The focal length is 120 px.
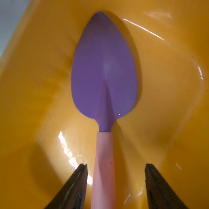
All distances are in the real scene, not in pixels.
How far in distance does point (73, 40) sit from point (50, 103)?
6.5 centimetres

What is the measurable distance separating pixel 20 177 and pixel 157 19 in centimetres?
20.9

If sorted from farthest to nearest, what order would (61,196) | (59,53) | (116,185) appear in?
(116,185)
(59,53)
(61,196)

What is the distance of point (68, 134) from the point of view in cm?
13.6

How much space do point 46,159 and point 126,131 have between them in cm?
9.7

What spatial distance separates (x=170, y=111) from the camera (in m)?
0.12

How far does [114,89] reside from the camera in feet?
0.40

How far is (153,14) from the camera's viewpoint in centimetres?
10.9

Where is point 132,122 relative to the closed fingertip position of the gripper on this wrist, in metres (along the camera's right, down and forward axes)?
(0.024, -0.032, 0.031)

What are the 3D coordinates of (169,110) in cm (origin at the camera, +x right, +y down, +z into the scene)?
(6.9, 0.6, 12.0)

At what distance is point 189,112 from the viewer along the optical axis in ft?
0.38

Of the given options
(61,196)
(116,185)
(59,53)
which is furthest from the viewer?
(116,185)

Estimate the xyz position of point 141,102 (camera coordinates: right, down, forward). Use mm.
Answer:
(41, -2, 124)

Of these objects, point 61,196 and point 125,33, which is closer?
point 61,196

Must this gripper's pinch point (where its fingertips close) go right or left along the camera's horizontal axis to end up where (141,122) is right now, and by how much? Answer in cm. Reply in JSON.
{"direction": "right", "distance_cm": 3.3}

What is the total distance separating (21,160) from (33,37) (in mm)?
119

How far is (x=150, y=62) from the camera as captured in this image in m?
0.12

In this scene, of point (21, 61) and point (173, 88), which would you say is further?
point (173, 88)

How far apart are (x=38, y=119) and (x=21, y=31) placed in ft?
0.26

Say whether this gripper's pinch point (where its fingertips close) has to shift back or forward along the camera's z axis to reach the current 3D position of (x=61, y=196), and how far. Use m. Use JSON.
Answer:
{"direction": "back", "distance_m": 0.028}

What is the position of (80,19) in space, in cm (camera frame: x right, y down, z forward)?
(-2.2, -7.2, 10.9)

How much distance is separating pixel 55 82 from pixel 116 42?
0.235ft

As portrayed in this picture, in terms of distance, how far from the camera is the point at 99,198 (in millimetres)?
104

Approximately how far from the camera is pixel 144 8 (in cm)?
10.9

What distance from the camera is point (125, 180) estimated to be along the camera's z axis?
0.424ft

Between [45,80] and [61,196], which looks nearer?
[61,196]

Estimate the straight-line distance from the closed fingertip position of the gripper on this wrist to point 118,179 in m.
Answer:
0.05
